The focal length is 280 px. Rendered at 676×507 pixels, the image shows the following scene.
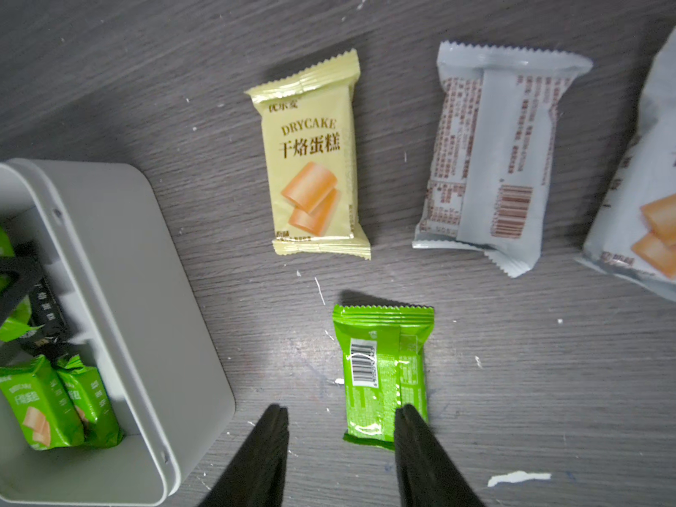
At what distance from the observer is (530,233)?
118 millimetres

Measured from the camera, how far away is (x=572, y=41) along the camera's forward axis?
0.361ft

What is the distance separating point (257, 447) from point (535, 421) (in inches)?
6.03

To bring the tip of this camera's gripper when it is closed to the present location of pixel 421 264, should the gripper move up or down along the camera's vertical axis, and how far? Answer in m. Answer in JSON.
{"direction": "up", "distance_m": 0.046}

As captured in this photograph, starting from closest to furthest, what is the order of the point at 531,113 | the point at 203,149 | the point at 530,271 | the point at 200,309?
the point at 531,113 → the point at 530,271 → the point at 203,149 → the point at 200,309

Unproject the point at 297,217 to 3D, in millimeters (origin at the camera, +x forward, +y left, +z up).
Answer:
(146, 21, 17)

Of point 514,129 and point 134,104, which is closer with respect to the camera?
point 514,129

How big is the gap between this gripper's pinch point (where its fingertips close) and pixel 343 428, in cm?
11.0

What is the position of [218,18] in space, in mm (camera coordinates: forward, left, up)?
(150, 62, 113)

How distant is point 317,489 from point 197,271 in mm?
169

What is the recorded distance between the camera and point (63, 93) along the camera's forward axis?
19.2 centimetres

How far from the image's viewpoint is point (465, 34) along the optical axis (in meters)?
0.12

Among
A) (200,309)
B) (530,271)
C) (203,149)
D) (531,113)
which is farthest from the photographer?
(200,309)

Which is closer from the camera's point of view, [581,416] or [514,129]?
[514,129]

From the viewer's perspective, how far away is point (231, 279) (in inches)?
7.34

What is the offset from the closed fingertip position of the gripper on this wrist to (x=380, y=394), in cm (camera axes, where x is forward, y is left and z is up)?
(6.2, -1.9, -2.2)

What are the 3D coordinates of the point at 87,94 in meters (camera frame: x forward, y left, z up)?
(0.186, 0.157, 0.093)

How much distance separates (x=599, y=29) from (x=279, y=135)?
138mm

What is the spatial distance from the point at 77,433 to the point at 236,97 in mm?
266

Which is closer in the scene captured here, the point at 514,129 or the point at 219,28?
the point at 514,129

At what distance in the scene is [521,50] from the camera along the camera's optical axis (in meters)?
0.11

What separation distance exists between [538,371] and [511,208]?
0.09m

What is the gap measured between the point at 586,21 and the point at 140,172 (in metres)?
0.24

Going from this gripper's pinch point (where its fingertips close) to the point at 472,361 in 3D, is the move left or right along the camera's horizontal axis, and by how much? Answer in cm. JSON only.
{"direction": "right", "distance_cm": 6.9}

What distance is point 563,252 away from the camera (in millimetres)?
127

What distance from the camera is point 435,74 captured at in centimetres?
12.7

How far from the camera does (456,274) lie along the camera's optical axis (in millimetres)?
144
